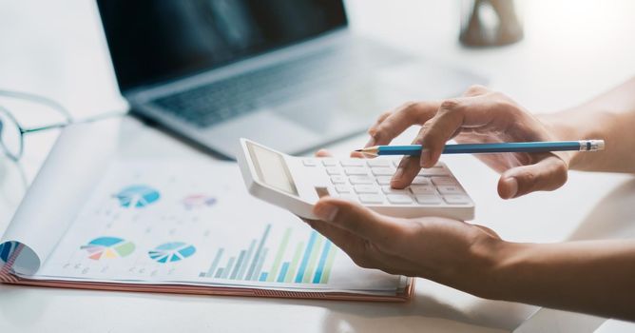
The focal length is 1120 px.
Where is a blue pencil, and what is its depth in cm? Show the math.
Pixel: (492, 147)
Edge pixels: (357, 149), (603, 146)
Size in the image = √((603 − 357)² + (149 − 146)²) = 246 px
Actual size ≈ 18.4 cm
Distance = focal length × actual size ÷ size in the image = 1120 × 18.4 ÷ 246 = 83.8 cm
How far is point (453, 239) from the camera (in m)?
0.78
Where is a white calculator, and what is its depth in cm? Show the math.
Pixel: (350, 185)
Edge pixels: (241, 169), (471, 200)
Size in the image = √((471 − 241)² + (200 − 169)²) = 232 px
Actual size ≈ 17.0 cm
Distance = focal length × actual size ÷ size in the image = 1120 × 17.0 ÷ 232 = 82.1 cm
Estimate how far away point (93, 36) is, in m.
1.39
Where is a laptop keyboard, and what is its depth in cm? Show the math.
Pixel: (261, 88)
Edge pixels: (163, 108), (379, 57)
Size in the image = √((379 − 163)² + (108 − 57)²) = 222 px
Actual size ≈ 23.0 cm
Distance = focal length × actual size ÷ size in the image = 1120 × 23.0 ÷ 222 = 116.0 cm
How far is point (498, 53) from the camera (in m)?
1.27
